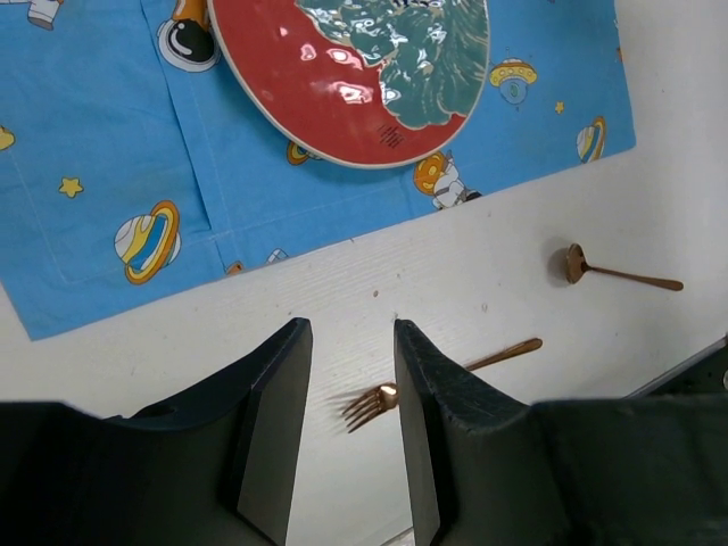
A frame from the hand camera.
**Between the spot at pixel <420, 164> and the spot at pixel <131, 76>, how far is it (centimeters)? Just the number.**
21.5

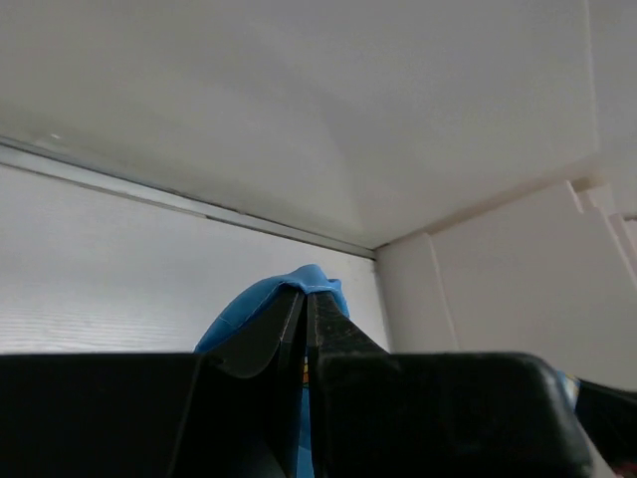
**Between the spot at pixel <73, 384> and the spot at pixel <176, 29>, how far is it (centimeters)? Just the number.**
40.0

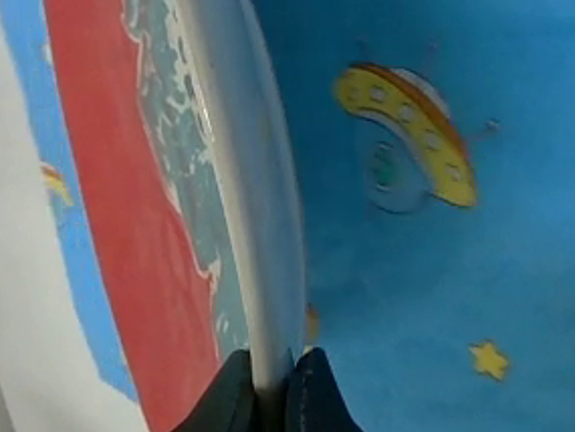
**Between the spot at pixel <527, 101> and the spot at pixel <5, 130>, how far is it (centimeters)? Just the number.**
39.9

